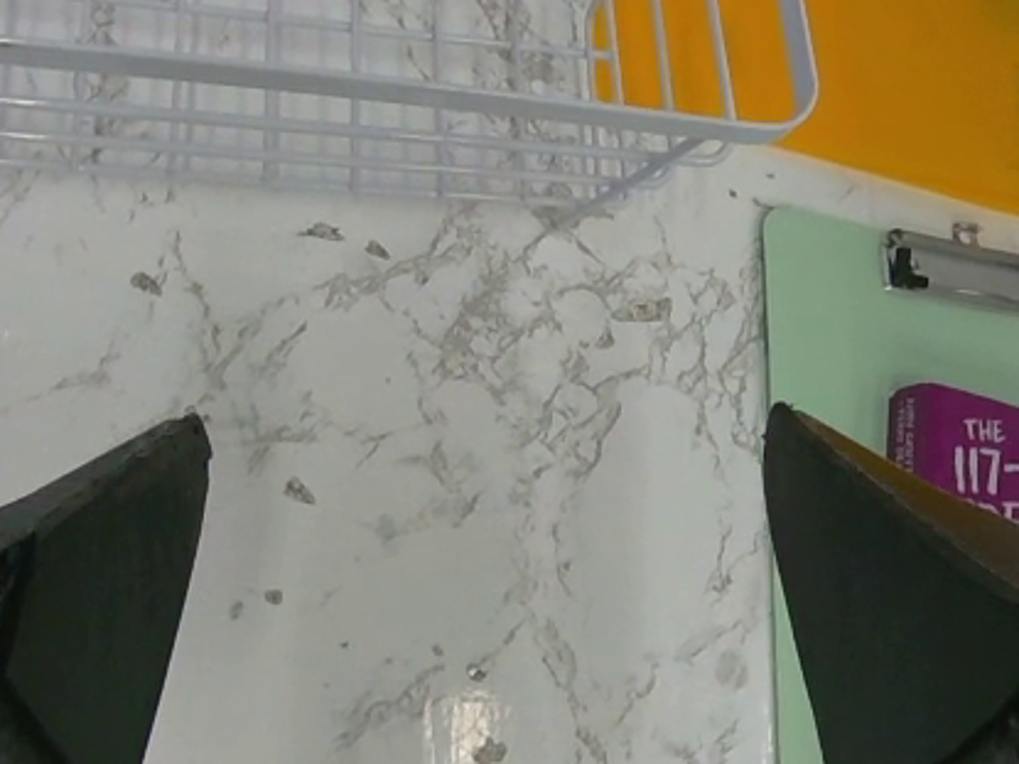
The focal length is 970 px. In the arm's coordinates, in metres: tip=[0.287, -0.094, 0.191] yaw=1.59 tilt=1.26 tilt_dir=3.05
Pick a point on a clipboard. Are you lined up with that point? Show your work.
Clipboard: at (875, 310)
Where the gripper would land, going straight down: (318, 567)
Offset right in the image ≈ 0.227 m
Offset up in the image ≈ 0.110 m
Image right, in the arm's axes = (cos(yaw), sin(yaw)) = (cos(1.59), sin(1.59)) = (-0.019, 1.000)
Image up, in the arm's axes = (-sin(yaw), cos(yaw)) = (-1.000, -0.019)
Move = offset right · image right + offset up · image up = 0.227 · (-0.019, 1.000) + 0.110 · (-1.000, -0.019) = (-0.114, 0.225) m
New position = tip + move = (0.287, -0.094) + (-0.114, 0.225) = (0.173, 0.131) m
Distance to move = √((-0.114)² + 0.225²) = 0.252 m
Lined up (within 0.02 m)? 0.252 ≥ 0.02, so no
